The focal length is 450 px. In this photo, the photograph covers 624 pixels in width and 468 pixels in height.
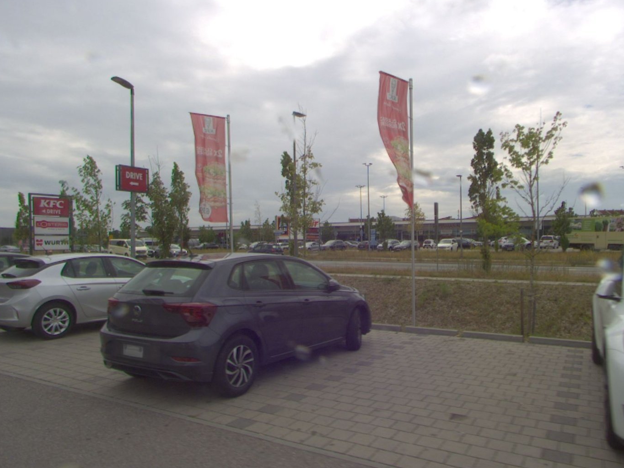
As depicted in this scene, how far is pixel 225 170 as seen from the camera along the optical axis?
17.9m

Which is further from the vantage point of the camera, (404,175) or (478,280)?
(478,280)

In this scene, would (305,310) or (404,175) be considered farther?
(404,175)

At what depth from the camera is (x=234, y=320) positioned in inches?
182

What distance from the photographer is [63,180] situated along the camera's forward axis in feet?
74.4

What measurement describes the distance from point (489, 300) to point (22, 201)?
56666mm

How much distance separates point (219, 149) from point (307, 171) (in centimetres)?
458

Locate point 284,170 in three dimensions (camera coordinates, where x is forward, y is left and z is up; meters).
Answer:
(26.22, 1.51, 3.52)

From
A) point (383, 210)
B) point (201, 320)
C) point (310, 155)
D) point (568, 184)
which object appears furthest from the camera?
point (383, 210)

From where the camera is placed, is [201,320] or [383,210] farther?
[383,210]

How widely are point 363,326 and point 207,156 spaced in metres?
12.1

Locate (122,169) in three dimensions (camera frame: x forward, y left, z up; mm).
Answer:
(12587, 5058, 1648)

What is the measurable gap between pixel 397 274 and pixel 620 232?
31571mm

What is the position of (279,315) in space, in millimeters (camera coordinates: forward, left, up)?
(5225, 370, -907)

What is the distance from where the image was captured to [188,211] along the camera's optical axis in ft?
110

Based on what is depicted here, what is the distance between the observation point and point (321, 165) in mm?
15409

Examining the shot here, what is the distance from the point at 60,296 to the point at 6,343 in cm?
102

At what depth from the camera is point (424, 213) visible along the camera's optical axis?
141 ft

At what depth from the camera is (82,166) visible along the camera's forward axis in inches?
890

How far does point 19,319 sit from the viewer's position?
777 centimetres

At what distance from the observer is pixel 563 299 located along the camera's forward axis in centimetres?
1318

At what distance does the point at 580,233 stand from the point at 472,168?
30.8 meters

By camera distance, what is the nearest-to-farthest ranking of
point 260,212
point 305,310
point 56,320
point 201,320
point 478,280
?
point 201,320 → point 305,310 → point 56,320 → point 478,280 → point 260,212
